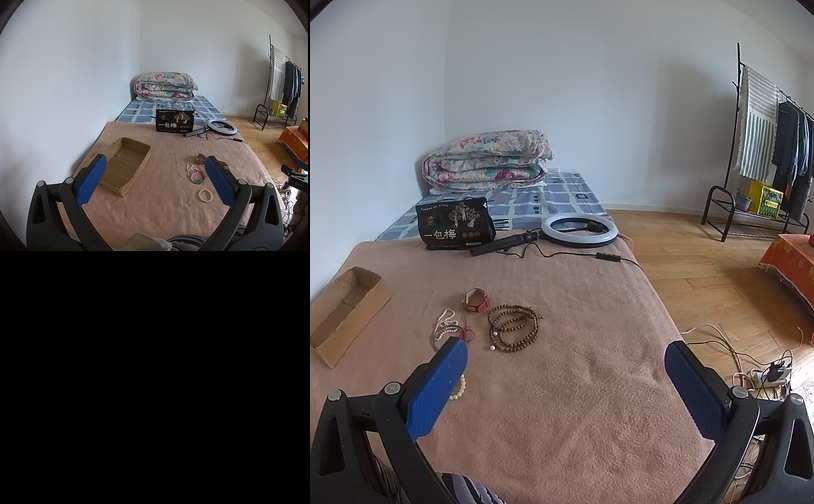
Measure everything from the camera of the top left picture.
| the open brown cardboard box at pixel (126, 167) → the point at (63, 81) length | 451 millimetres |
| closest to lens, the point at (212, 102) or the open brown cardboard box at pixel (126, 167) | the open brown cardboard box at pixel (126, 167) |
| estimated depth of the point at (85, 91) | 529 millimetres |
